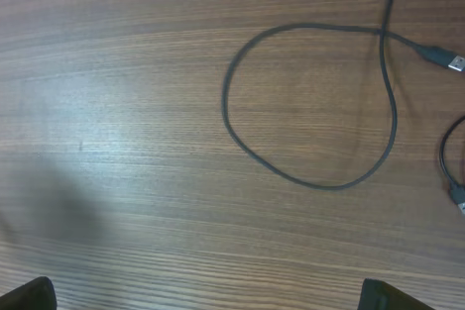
The lateral offset of the USB plug at (458, 193) from the gripper fingertips is 25.2 centimeters right.
The camera sees the USB plug at (458, 193) at a depth of 32.7 centimeters.
